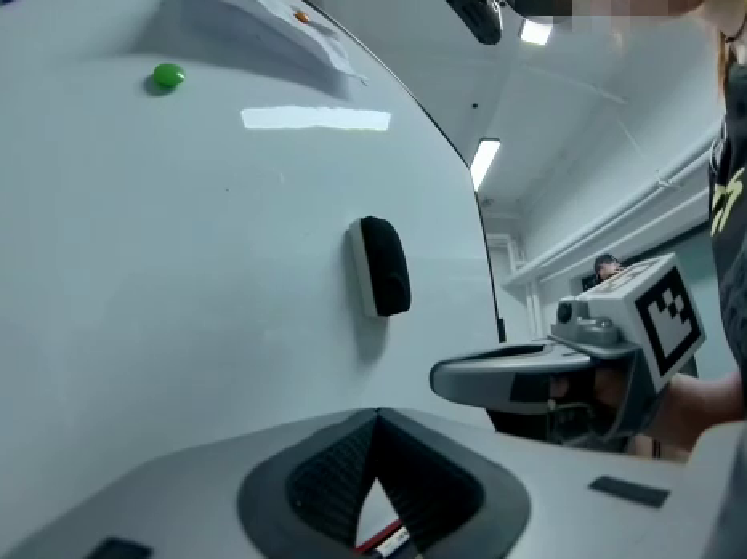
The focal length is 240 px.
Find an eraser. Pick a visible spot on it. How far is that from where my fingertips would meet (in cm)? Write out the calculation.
Where the fingertips would meet: pixel (385, 404), depth: about 11.0 cm
Eraser: pixel (382, 266), depth: about 22.9 cm
Ahead = object depth - fingertip depth = 22.9 - 11.0 = 11.9 cm
Right of the fingertips: about 0.4 cm
Down from the fingertips: about -7.9 cm
Total distance = sqrt(ahead^2 + right^2 + down^2) = sqrt(11.9^2 + 0.4^2 + (-7.9)^2) = 14.3 cm
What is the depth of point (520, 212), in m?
3.43
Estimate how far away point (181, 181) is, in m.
0.14
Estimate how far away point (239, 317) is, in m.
0.16
